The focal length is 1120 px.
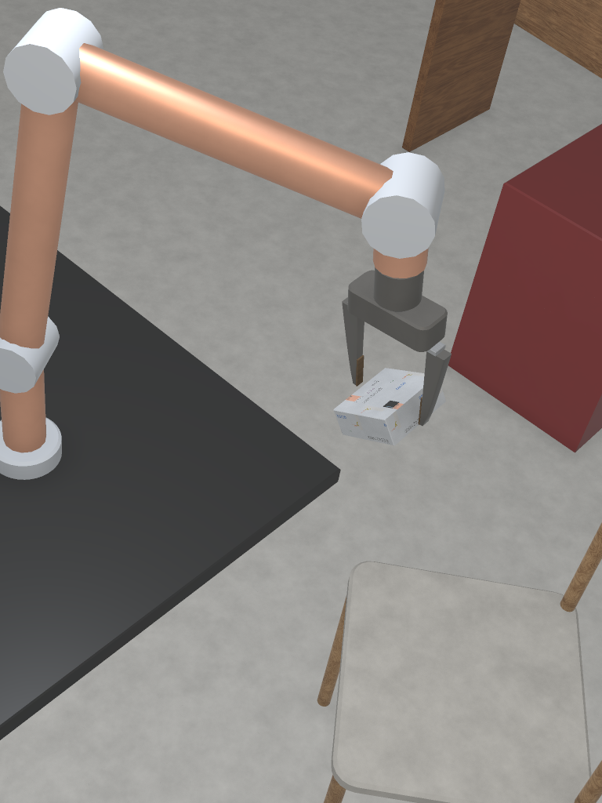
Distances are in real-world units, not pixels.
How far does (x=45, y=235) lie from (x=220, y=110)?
26.4cm

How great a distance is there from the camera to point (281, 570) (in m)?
2.575

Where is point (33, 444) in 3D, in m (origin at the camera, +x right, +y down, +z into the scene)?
(-0.349, 0.056, 1.466)

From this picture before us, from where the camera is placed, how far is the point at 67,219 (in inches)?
132.91

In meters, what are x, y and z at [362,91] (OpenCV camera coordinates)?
(0.227, -1.142, 4.142)

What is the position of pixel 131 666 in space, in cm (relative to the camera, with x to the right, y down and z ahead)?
(-35.5, 55.5, 235.0)

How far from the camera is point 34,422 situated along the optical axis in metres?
1.440

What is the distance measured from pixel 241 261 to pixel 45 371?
176.8 centimetres

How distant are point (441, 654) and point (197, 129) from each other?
3.776 feet

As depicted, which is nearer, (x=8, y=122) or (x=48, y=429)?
(x=48, y=429)

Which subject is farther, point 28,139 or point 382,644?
point 382,644

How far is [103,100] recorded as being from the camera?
107.8 cm

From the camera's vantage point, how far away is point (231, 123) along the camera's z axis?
3.525 ft

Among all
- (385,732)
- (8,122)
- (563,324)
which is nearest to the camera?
(385,732)

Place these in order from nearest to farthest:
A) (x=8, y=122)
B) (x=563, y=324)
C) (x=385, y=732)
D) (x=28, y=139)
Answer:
(x=28, y=139) → (x=385, y=732) → (x=563, y=324) → (x=8, y=122)

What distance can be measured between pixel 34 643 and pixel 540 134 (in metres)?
3.273

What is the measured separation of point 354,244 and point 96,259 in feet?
2.610

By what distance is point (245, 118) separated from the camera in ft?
3.540

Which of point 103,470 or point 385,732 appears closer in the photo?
point 103,470

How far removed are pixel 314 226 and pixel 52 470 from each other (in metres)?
2.154

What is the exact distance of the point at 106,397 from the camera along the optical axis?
160.8 centimetres

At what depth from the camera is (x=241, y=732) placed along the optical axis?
228.0 centimetres

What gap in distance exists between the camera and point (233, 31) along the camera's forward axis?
4328 mm
